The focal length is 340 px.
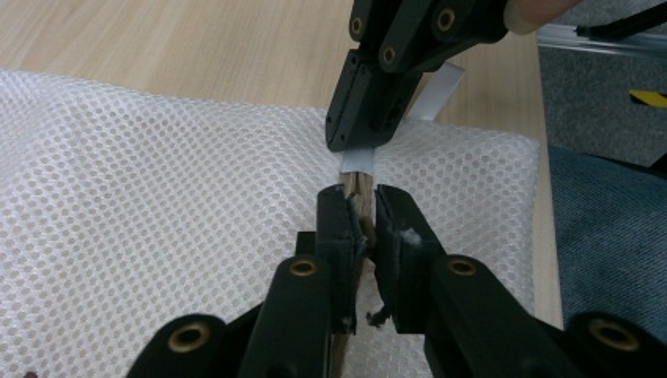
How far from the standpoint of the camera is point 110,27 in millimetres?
188

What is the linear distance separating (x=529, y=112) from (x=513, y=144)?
3.9cm

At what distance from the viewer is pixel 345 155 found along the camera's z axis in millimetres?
144

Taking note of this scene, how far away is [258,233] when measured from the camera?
0.134 meters

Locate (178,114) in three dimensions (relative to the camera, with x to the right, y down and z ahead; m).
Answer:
(-0.072, -0.035, 0.159)

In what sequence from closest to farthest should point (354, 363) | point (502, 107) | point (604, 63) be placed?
point (354, 363)
point (502, 107)
point (604, 63)

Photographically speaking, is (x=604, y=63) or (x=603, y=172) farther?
(x=604, y=63)

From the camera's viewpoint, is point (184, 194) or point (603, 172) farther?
point (603, 172)

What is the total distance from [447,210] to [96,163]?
0.494 ft

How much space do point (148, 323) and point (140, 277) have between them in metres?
0.018

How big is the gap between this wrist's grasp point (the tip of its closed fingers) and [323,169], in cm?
3.6

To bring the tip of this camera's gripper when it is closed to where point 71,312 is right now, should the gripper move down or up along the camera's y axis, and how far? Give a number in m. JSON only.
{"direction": "down", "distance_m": 0.038}

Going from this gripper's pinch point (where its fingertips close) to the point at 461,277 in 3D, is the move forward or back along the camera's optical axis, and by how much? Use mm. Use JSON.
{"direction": "back", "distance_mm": 49}

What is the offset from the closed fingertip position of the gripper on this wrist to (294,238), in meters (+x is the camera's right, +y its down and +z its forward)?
(-0.024, 0.011, 0.017)

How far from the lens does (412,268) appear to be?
7.3 centimetres

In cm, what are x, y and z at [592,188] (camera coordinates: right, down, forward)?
(14.6, -0.1, 19.1)

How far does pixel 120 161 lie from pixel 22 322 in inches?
2.71

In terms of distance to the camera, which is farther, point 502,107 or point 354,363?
point 502,107

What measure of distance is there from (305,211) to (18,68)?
17.3 centimetres

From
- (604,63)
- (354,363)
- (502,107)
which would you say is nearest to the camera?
(354,363)

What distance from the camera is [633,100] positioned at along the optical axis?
0.938 meters

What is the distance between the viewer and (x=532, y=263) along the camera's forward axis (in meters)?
0.128

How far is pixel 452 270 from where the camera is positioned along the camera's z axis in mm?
67

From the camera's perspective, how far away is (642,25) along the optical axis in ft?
3.076

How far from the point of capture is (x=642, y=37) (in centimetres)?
99.9

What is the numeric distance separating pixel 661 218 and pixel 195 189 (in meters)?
0.225

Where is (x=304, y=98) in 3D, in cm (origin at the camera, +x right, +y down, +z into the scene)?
(-1.4, -4.4, 16.6)
